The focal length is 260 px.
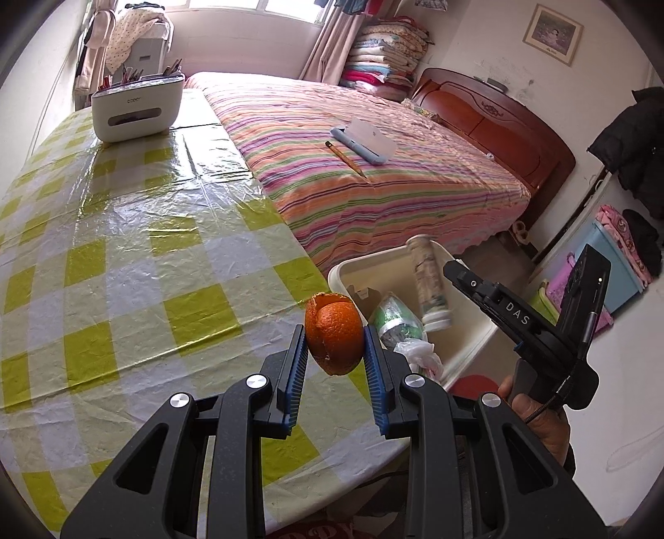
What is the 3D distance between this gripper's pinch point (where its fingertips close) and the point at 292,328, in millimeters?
90

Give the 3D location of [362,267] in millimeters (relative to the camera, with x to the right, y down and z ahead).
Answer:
(33, -6, 290)

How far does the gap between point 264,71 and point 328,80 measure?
2.330 feet

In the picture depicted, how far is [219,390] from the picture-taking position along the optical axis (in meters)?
0.158

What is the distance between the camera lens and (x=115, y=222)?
21.7 centimetres

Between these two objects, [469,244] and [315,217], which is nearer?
[315,217]

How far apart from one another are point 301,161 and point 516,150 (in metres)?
2.024

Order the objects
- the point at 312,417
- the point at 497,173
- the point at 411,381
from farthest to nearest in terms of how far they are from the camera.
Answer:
the point at 497,173, the point at 312,417, the point at 411,381

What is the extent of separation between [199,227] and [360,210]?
0.293 m

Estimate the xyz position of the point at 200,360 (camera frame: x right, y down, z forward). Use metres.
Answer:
(-0.101, 0.067, 0.167)

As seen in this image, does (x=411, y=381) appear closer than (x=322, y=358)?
Yes

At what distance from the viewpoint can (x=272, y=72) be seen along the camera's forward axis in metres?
2.085

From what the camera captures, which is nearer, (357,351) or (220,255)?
(357,351)

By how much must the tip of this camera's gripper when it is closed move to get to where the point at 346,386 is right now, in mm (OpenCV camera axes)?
(11, 57, 61)

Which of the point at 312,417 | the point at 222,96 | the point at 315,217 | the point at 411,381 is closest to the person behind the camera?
the point at 411,381

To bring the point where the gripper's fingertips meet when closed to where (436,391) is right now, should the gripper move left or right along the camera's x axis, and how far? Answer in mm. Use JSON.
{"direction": "right", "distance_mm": 34}

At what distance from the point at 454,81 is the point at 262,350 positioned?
2723 mm

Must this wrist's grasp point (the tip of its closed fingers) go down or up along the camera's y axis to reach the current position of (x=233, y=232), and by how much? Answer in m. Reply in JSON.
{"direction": "up", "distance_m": 0.079}

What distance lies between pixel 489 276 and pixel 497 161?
106.7 centimetres

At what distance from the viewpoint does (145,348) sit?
154 millimetres

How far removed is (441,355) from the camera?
1.219ft

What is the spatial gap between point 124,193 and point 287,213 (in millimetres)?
249

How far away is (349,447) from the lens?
157 millimetres

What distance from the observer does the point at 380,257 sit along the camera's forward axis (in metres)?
0.303

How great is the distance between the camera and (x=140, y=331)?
0.530 feet

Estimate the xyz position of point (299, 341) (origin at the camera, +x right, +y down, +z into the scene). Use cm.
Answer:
(-1.5, 3.0, 11.0)

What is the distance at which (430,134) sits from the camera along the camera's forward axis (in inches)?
47.54
